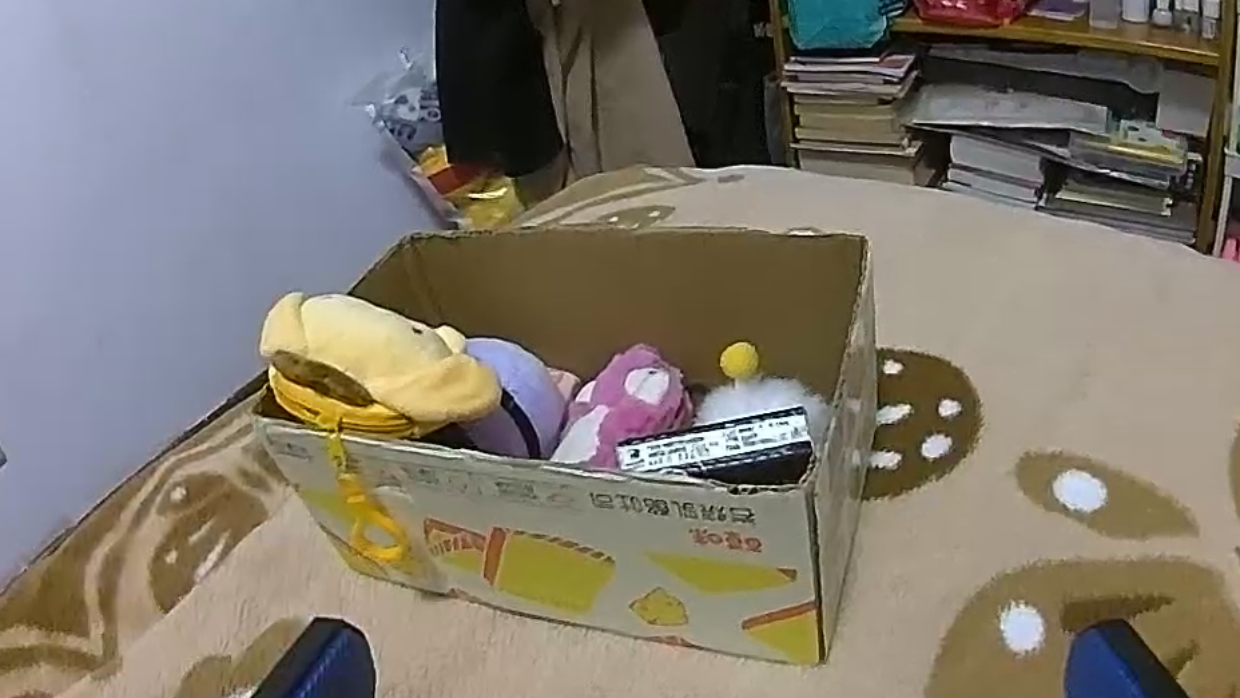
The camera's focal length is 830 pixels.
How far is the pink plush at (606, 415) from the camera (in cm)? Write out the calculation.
True size: about 6.9 cm
Opposite edges: (557, 445), (680, 373)
Apparent size = sqrt((680 - 557)^2 + (445 - 373)^2) = 143 px
Distance from the camera = focal length * true size / apparent size = 830 * 6.9 / 143 = 40.0 cm
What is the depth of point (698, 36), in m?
1.282
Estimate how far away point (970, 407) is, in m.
0.421
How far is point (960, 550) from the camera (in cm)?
34.9
